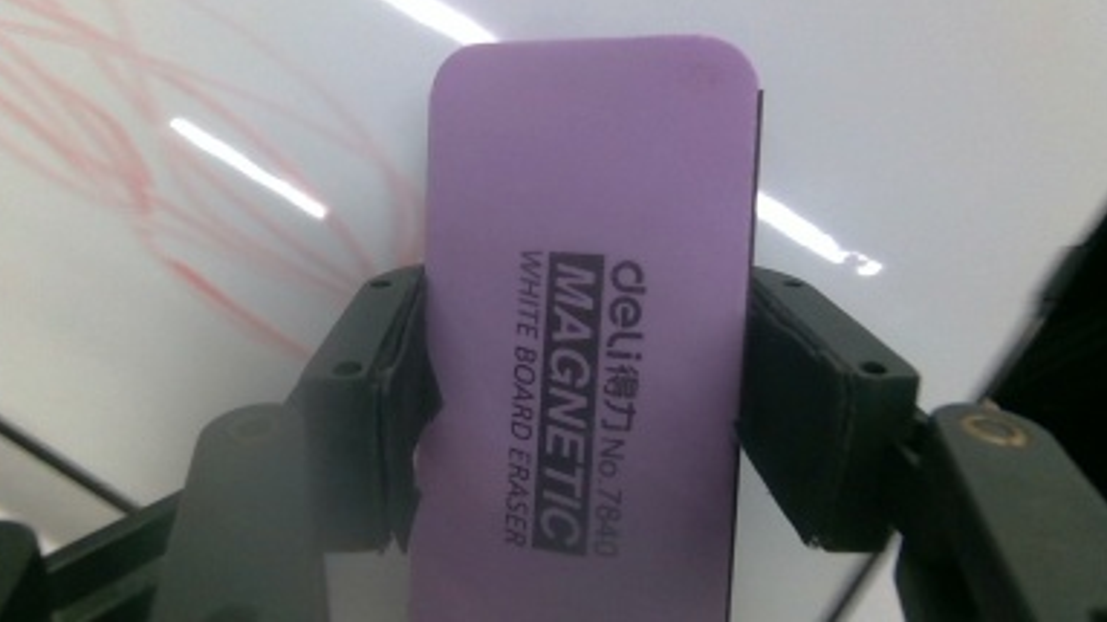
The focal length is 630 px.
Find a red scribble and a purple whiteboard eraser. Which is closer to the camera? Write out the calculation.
Red scribble: pixel (82, 131), depth ≈ 12.5 cm
Purple whiteboard eraser: pixel (588, 229), depth ≈ 8.3 cm
Comparison: 8.3 < 12.5
Closer: purple whiteboard eraser
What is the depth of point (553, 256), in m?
0.084
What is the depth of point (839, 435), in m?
0.069
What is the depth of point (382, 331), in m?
0.078
